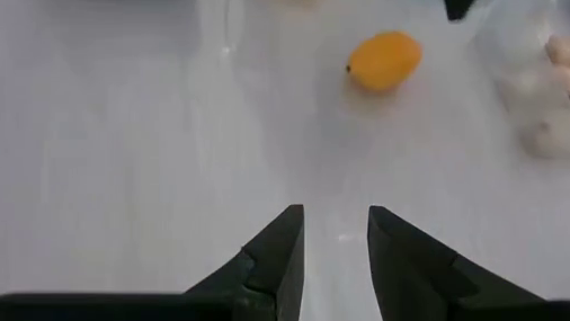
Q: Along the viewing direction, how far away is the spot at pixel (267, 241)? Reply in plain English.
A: 7.9 cm.
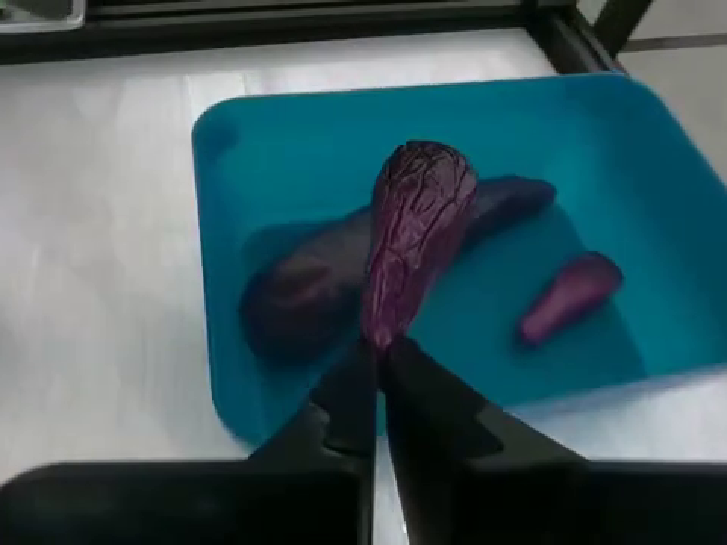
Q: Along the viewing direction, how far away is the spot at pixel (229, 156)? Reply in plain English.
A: 18.2 cm.
